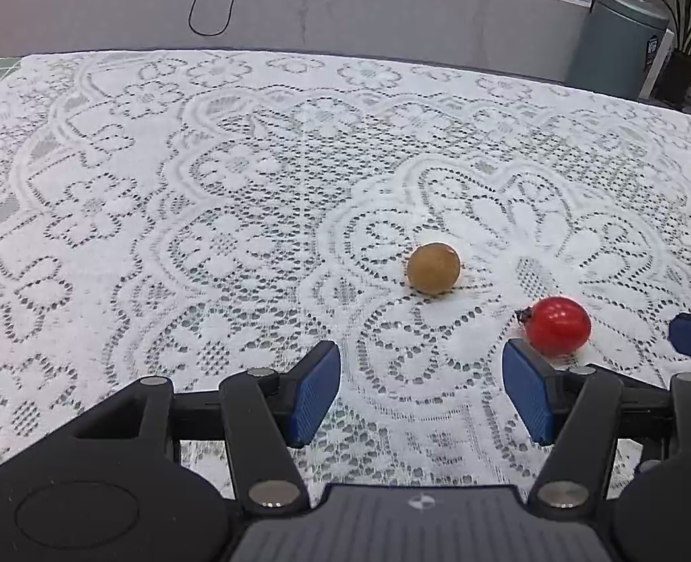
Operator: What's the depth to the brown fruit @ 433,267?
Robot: Estimated at 9.6 inches.
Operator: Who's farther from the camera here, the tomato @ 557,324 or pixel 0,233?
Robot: I'd go with pixel 0,233.
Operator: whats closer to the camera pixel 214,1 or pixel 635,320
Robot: Pixel 635,320.
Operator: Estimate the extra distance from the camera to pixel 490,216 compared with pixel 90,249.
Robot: I'd say 2.0 inches.
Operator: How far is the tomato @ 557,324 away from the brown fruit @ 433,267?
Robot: The distance is about 2.7 inches.
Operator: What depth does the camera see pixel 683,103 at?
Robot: Around 61.5 inches.
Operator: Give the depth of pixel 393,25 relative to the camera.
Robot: About 53.6 inches.
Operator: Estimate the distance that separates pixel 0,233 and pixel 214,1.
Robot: Around 51.5 inches.
